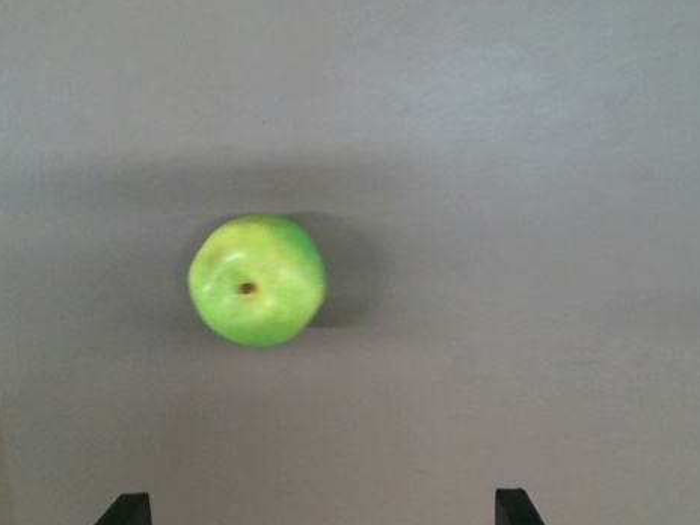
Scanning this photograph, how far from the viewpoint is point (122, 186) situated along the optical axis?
39.9 cm

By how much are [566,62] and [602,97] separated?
0.032 meters

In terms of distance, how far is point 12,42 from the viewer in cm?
38.4

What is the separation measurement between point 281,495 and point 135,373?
0.476ft

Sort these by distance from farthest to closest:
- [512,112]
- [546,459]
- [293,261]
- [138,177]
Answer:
[546,459], [138,177], [512,112], [293,261]

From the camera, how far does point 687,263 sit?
38.6 cm

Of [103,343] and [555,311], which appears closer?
[555,311]

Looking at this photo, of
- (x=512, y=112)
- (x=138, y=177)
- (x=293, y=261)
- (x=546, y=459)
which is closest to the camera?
(x=293, y=261)

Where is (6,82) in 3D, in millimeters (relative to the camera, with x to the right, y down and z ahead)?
(-224, -118, 389)

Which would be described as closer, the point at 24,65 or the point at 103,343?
the point at 24,65

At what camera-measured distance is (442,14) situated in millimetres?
363

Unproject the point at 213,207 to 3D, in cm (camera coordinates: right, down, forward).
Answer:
(-9.2, -3.7, 39.9)

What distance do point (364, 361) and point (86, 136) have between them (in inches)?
9.53

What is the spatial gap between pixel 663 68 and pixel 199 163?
0.300 meters

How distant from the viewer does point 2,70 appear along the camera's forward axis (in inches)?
15.26

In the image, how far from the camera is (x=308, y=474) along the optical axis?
1.440 ft

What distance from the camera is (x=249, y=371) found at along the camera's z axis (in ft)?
1.390

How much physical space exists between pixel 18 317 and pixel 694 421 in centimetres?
49.6

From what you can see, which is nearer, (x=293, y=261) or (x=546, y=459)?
(x=293, y=261)

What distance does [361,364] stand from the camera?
417mm

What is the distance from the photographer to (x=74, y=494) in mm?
456

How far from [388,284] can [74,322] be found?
228 millimetres

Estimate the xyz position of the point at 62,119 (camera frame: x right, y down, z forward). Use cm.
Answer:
(-19.0, -9.4, 39.2)
